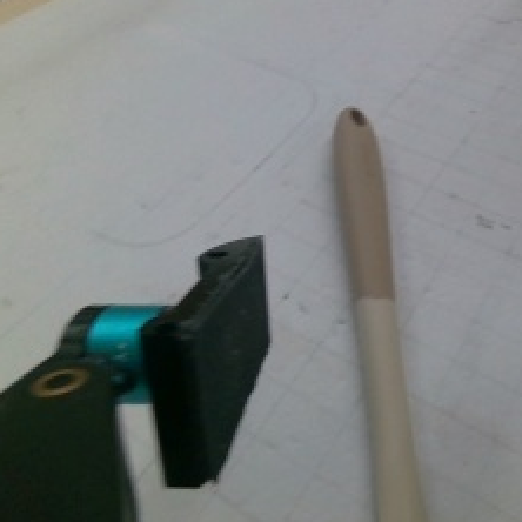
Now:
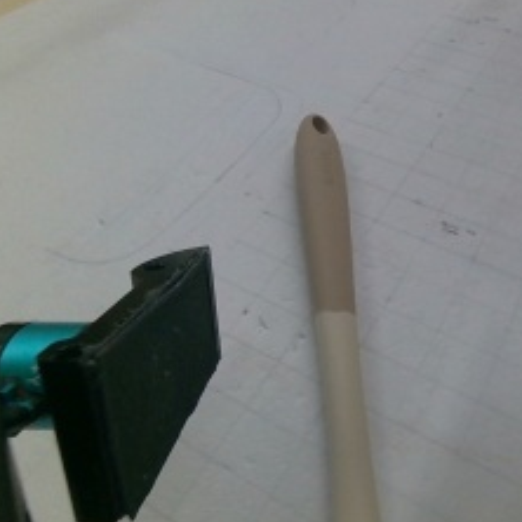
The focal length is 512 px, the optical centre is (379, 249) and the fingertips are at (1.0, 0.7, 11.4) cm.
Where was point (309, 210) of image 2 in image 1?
[347, 200]
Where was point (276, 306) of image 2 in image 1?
[315, 292]
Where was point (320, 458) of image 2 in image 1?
[362, 439]
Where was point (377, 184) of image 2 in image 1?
[413, 177]
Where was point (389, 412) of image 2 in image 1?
[428, 398]
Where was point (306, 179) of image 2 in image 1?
[345, 172]
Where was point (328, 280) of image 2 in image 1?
[367, 269]
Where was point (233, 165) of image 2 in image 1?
[271, 155]
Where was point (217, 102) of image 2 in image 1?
[254, 93]
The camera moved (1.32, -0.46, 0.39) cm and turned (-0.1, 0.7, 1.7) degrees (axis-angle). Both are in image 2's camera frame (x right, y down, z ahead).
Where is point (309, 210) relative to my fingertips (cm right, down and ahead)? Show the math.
In image 1: (347, 200)
Lens distortion: small
With the camera's turn undone = (347, 200) rotated by (0.1, -0.7, -1.7) degrees = (339, 200)
Shift in x = 339 - 309 = 30 px
Pixels from centre = 339 - 379 = -40 px
Depth = (focal length * move right - pixels from centre * move ahead) / shift = (512 * 1.32 - (-40) * 0.39) / 30 = (675.84 - (-15.6)) / 30 = 691.44 / 30 = 23.0 cm
Right of the camera = (x - centre x) * depth / focal length = (309 - 379) * 23.0 / 512 = -3.1 cm
Down from the camera = (y - centre y) * depth / focal length = (210 - 249) * 23.0 / 512 = -1.8 cm
From the fingertips = (right, down, depth) - fingertips = (-3.1, -1.8, 23.0) - (1.0, 0.7, 11.4) = (-4.1, -2.5, 11.6) cm
Would the fingertips close on that exact spot? no
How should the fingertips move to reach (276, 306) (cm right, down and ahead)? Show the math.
In image 1: (315, 292)
Lens distortion: small
With the camera's turn undone = (315, 292) rotated by (0.1, -0.7, -1.7) degrees = (310, 293)
Shift in x = 310 - 276 = 34 px
Pixels from centre = 310 - 379 = -69 px
Depth = (focal length * move right - pixels from centre * move ahead) / shift = (512 * 1.32 - (-69) * 0.39) / 34 = (675.84 - (-26.91)) / 34 = 702.75 / 34 = 20.7 cm
Right of the camera = (x - centre x) * depth / focal length = (276 - 379) * 20.7 / 512 = -4.2 cm
Down from the camera = (y - centre y) * depth / focal length = (306 - 249) * 20.7 / 512 = 2.3 cm
From the fingertips = (right, down, depth) - fingertips = (-4.2, 2.3, 20.7) - (1.0, 0.7, 11.4) = (-5.2, 1.6, 9.3) cm
Would the fingertips close on that exact spot? no
